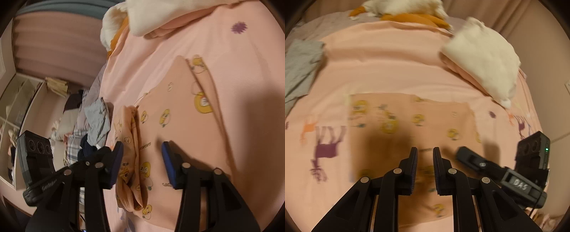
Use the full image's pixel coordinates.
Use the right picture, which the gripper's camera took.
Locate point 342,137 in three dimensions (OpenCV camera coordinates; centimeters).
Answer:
(-15.2, 2.7, 15.5)

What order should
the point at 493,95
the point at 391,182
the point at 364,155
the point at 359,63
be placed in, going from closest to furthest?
the point at 391,182 → the point at 364,155 → the point at 359,63 → the point at 493,95

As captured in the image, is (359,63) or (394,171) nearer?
(394,171)

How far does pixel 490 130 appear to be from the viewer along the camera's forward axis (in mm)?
248

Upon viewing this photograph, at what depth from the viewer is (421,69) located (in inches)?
11.08

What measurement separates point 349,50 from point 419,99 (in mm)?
263

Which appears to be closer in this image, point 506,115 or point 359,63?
point 359,63

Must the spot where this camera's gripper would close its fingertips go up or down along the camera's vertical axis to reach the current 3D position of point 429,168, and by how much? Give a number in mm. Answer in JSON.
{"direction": "down", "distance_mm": 41}

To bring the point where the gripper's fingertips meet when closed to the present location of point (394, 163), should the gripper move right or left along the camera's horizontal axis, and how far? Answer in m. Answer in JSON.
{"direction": "left", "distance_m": 0.052}

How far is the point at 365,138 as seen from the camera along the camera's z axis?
16.6 cm

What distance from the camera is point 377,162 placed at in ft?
0.52

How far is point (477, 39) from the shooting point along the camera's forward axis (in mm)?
225

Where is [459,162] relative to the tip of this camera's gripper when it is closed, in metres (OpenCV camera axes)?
(0.058, 0.037, 0.054)

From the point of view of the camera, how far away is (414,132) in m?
0.20

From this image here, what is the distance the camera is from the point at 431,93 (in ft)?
0.81

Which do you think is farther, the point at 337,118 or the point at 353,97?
the point at 353,97

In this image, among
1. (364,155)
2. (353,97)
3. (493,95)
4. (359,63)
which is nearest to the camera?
(364,155)

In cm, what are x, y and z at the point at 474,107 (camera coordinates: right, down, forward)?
(12.6, -4.1, 26.8)

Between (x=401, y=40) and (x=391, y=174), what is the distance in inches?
12.61

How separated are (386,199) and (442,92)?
0.815 ft

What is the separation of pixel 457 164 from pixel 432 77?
0.710 ft

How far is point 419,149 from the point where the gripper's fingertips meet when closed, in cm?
5.6

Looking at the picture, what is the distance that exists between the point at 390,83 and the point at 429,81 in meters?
0.10

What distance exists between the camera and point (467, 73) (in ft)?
0.92

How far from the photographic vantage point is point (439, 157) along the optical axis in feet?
0.33

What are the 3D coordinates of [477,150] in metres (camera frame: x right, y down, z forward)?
(0.107, 0.058, 0.212)

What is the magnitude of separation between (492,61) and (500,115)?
0.544 feet
